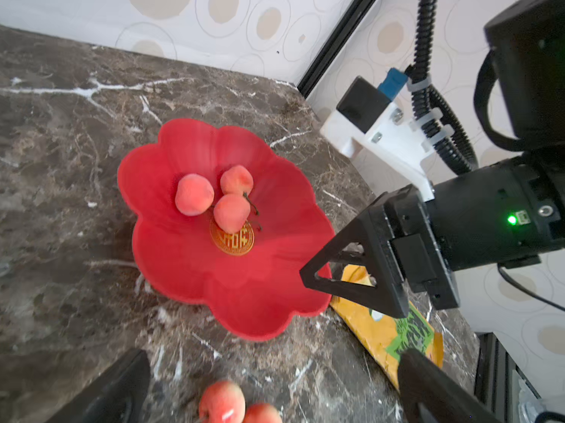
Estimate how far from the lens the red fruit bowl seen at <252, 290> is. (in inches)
11.2 inches.
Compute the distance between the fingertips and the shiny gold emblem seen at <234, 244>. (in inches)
8.7 inches.
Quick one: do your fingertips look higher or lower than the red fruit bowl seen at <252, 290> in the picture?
Lower.
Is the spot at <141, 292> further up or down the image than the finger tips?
Up.
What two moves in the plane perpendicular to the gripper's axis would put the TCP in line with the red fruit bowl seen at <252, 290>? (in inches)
0.9 inches to the left; 4.2 inches down.
